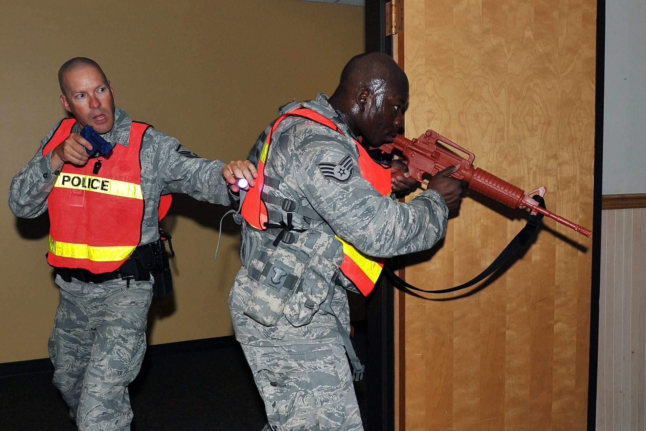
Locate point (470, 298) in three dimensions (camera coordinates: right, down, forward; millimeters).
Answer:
(636, 358, 2219)

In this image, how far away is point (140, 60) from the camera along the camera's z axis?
12.3ft

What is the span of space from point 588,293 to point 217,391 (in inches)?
91.9

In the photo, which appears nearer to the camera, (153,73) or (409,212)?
(409,212)

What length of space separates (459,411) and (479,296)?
0.50 metres

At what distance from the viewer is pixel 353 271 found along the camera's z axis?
5.36 ft

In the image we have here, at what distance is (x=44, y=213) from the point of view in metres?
3.67

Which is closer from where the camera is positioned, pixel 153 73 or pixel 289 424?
pixel 289 424

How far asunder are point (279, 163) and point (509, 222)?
1.19 metres

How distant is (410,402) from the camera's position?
84.1 inches

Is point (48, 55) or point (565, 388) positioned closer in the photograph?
point (565, 388)

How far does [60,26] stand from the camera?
11.6 ft

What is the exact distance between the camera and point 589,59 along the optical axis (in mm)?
2373

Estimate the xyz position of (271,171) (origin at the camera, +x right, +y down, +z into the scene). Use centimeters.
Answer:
(-16, -14, 158)

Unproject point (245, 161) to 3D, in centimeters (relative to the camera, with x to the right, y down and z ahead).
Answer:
(-26, -18, 173)

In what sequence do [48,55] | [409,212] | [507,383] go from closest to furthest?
[409,212] → [507,383] → [48,55]

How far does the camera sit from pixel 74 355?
227 centimetres

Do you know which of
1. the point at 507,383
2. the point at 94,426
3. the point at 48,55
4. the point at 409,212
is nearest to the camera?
the point at 409,212

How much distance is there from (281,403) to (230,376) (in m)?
2.24

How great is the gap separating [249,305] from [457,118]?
1.16m

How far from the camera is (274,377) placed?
159cm

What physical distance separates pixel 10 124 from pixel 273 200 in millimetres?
2817

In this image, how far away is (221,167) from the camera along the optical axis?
2.16 metres
